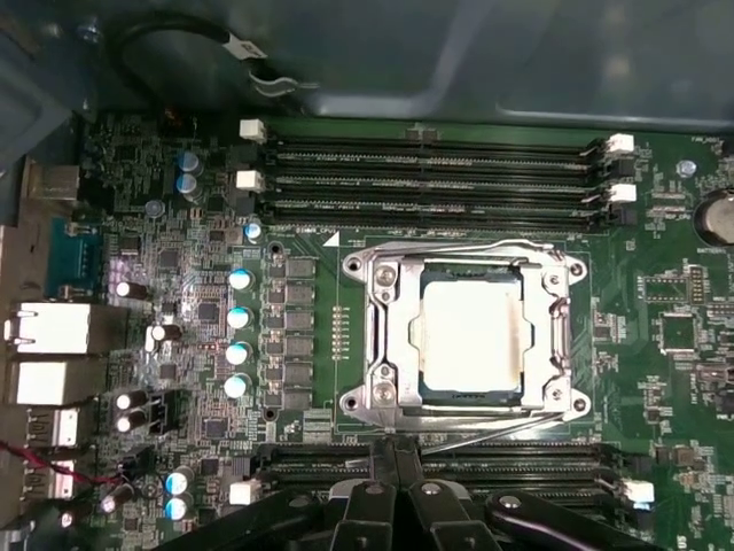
Q1. The cpu at [476, 336]: how wide? No need to be exact. Reply in plain English.
A1. The real width of the cpu at [476, 336] is roughly 49 millimetres.

Q2. I'd like the distance from the camera to the motherboard at [194, 218]. No need to be exact. Reply in plain English.
A2. The motherboard at [194, 218] appears at a camera distance of 187 millimetres.

